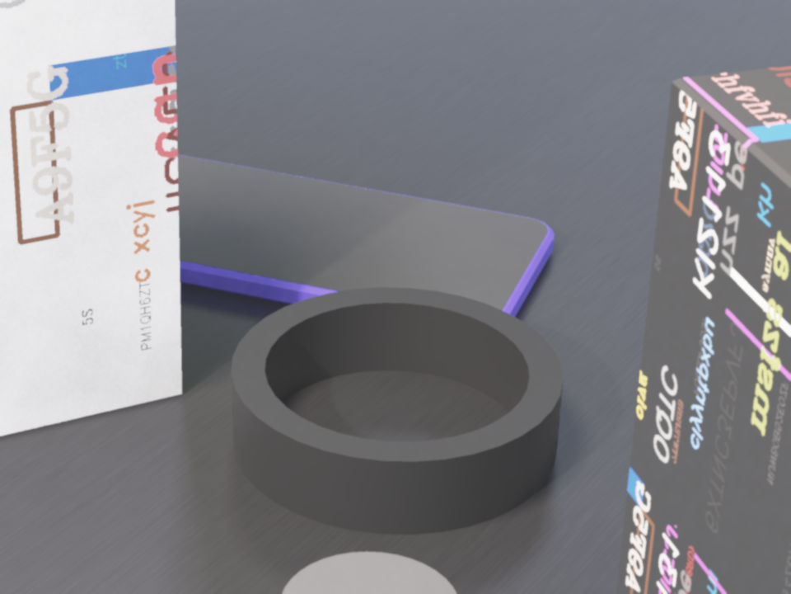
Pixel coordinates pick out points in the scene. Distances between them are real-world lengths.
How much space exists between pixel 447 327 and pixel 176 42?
11.00 inches

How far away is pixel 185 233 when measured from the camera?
700mm

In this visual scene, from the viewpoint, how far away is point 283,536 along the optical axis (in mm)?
566

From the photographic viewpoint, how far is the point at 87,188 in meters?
0.579

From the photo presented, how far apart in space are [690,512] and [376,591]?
0.067 meters

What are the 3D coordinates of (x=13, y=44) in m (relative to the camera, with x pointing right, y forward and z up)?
(-0.101, 0.548, 0.066)

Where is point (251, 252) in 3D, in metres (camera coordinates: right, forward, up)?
(-0.048, 0.690, 0.015)

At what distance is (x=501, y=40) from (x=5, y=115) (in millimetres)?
358

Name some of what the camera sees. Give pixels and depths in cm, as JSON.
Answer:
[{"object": "phone", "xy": [345, 239], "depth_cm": 70.0}]

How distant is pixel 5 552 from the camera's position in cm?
55.6

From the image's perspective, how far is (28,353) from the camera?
594mm

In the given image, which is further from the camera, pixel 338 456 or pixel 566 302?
pixel 566 302

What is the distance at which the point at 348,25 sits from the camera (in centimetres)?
88.5

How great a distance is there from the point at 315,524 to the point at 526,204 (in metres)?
0.210

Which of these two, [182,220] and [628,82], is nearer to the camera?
[182,220]

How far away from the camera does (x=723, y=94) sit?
0.284 m

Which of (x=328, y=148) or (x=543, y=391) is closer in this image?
(x=543, y=391)

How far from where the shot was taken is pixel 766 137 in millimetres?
272
